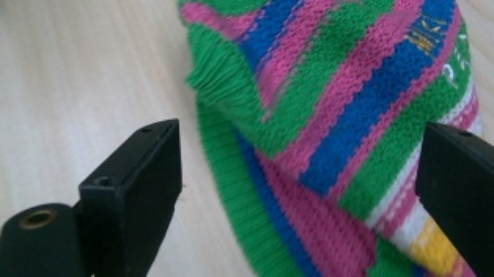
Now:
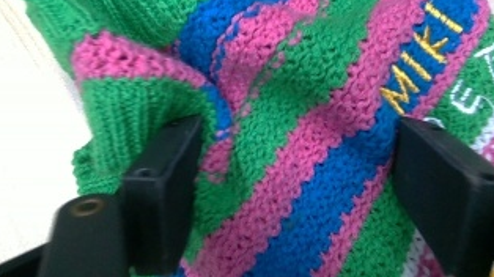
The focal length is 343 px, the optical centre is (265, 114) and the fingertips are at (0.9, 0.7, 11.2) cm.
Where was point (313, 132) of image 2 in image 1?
[351, 72]
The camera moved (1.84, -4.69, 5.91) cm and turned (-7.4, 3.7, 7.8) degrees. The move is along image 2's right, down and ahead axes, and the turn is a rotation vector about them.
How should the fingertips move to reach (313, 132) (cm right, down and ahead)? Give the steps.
In image 1: (351, 72)
Lens distortion: small
Without the rotation = (351, 72) rotated by (7.4, -3.7, -7.8) degrees = (320, 17)
Disparity in y = 17 - 132 = -115 px
Pixels from centre = 17 - 114 = -97 px
Depth = (focal length * move down - pixels from centre * move ahead) / disparity = (343 * (-4.69) - (-97) * 5.91) / (-115) = (-1608.67 - (-573.27)) / (-115) = -1035.4 / (-115) = 9.0 cm
Right of the camera = (x - centre x) * depth / focal length = (313 - 265) * 9.0 / 343 = 1.3 cm
Down from the camera = (y - centre y) * depth / focal length = (132 - 114) * 9.0 / 343 = 0.5 cm
From the fingertips = (right, down, depth) - fingertips = (1.3, 0.5, 9.0) - (0.9, 0.7, 11.2) = (0.4, -0.2, -2.2) cm
Between the fingers? yes
